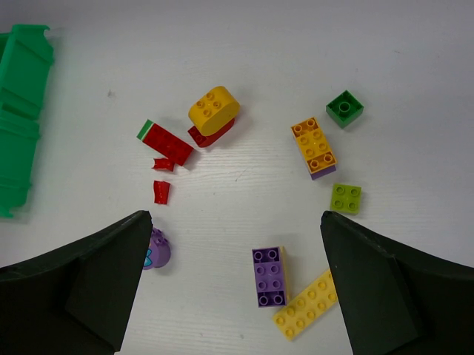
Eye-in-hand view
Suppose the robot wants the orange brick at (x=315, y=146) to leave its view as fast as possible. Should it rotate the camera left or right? left
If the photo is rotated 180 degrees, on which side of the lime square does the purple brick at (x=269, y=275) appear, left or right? right
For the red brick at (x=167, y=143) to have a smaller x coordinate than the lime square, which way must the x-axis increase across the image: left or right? right
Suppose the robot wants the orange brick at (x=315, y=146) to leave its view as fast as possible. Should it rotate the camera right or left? left
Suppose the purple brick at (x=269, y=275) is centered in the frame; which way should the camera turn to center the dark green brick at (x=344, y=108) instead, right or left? right
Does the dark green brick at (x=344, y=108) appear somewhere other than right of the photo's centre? no
